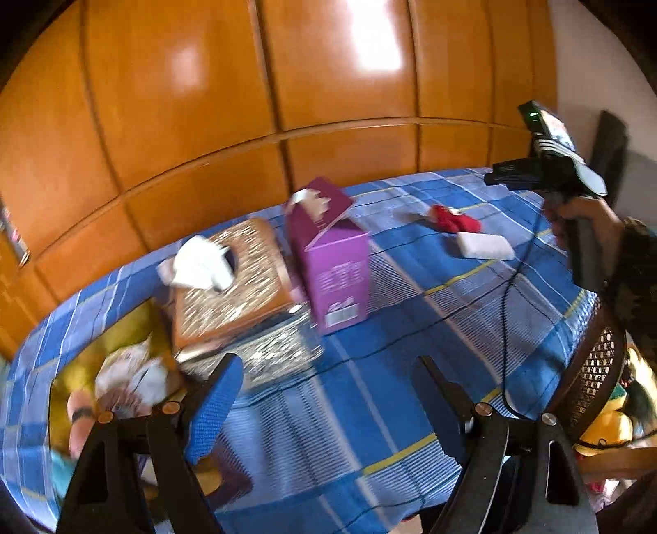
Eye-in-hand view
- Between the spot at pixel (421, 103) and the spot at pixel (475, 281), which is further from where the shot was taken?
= spot at pixel (421, 103)
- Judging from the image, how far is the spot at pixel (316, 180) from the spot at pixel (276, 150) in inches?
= 12.6
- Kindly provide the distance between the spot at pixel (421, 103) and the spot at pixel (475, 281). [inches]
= 21.5
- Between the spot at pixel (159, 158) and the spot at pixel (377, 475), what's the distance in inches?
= 24.6
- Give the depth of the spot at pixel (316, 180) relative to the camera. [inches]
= 10.2
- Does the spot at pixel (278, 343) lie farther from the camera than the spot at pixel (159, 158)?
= no
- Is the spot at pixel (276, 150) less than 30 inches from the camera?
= yes
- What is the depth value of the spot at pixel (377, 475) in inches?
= 6.6
